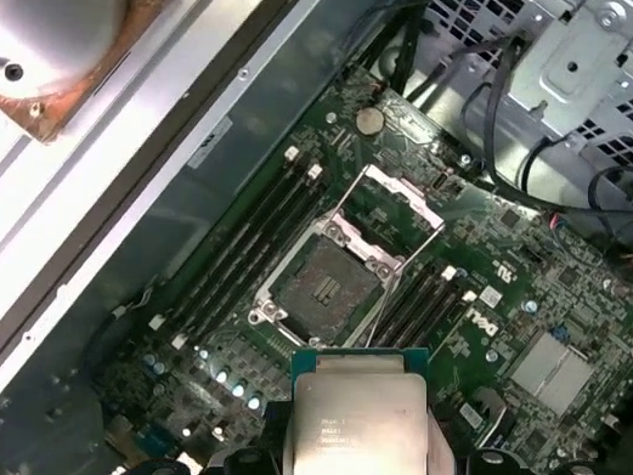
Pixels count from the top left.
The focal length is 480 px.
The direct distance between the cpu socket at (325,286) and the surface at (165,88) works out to twenty centimetres.
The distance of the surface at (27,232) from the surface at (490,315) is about thirty-five centimetres.
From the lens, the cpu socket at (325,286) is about thirty-four centimetres away.
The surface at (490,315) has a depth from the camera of thirty-four centimetres.
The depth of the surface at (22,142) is thirty-eight centimetres.
